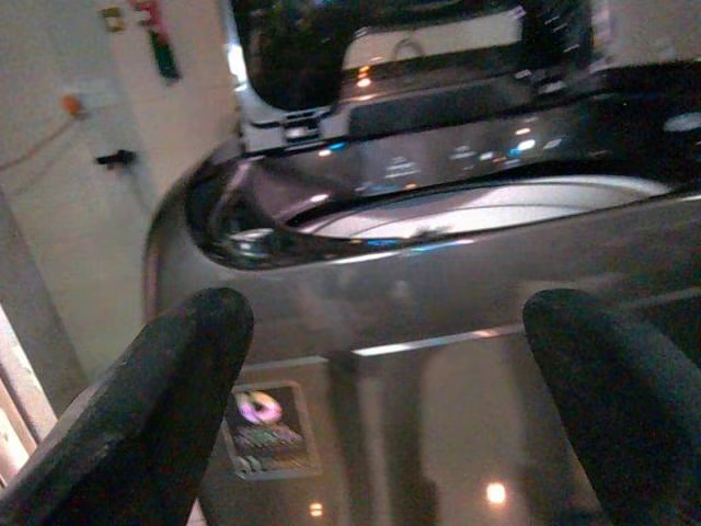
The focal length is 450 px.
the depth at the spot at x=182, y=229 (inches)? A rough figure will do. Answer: About 11 inches.
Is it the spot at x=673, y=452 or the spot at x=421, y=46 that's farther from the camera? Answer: The spot at x=421, y=46, by depth.
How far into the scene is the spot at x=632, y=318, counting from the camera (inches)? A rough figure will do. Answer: Maybe 3 inches.
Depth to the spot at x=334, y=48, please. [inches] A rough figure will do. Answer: Looks like 20 inches.
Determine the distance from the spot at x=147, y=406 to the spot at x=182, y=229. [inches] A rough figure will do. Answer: approx 9 inches
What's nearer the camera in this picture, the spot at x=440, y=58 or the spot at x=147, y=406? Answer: That's the spot at x=147, y=406.
